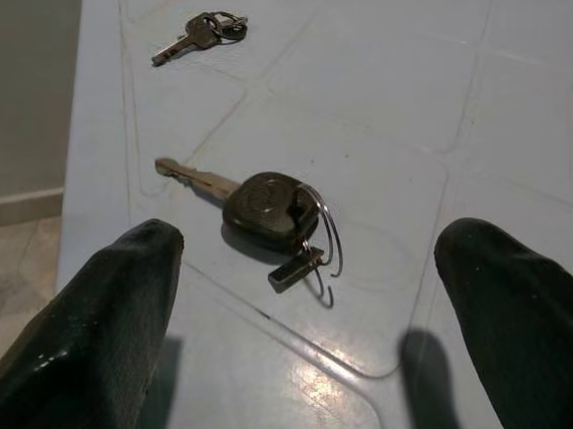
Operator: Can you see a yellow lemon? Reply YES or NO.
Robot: NO
